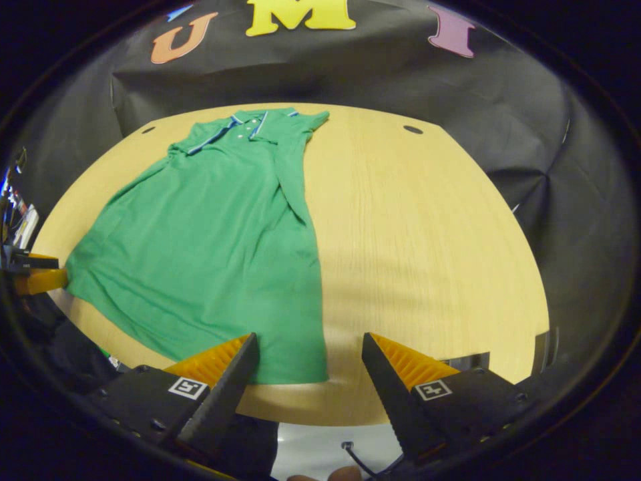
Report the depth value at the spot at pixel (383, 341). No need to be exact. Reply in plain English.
Roughly 12 centimetres from the viewpoint.
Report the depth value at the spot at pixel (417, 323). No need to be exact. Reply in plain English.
Roughly 16 centimetres from the viewpoint.
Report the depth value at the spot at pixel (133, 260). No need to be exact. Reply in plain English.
Roughly 17 centimetres from the viewpoint.
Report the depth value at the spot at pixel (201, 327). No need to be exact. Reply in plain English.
Roughly 14 centimetres from the viewpoint.
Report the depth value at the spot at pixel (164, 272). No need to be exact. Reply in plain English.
Roughly 17 centimetres from the viewpoint.
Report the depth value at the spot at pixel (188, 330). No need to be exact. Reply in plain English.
Roughly 14 centimetres from the viewpoint.
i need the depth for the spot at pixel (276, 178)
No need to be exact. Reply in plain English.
The depth is 26 centimetres.
